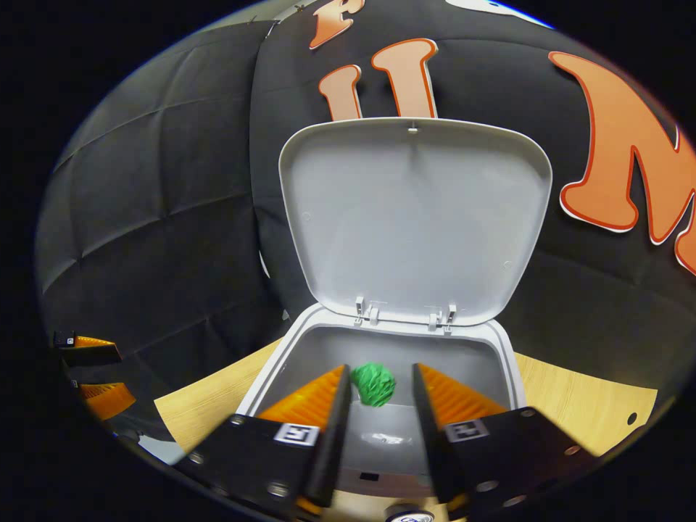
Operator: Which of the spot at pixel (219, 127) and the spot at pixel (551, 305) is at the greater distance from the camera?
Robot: the spot at pixel (219, 127)
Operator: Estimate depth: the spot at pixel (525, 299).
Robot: 35.2 centimetres
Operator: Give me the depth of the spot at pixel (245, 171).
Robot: 69.0 centimetres
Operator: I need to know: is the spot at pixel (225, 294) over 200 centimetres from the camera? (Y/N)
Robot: N
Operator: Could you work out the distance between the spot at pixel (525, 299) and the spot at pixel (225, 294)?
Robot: 82.8 centimetres
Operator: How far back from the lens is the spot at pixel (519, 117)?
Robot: 21.8 centimetres
